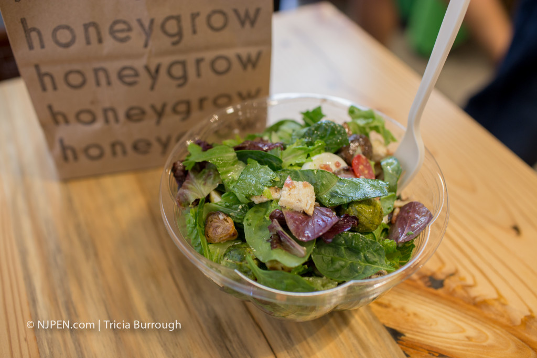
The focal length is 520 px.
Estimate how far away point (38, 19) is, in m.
0.376
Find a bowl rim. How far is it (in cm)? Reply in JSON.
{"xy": [339, 288], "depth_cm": 30.9}
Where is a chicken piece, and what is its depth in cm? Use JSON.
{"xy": [297, 196], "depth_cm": 32.6}
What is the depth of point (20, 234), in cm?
41.9
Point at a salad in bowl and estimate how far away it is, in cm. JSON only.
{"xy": [298, 206], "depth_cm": 32.5}
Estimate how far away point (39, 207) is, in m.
0.441
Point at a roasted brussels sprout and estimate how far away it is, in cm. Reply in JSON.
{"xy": [365, 214], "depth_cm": 33.8}
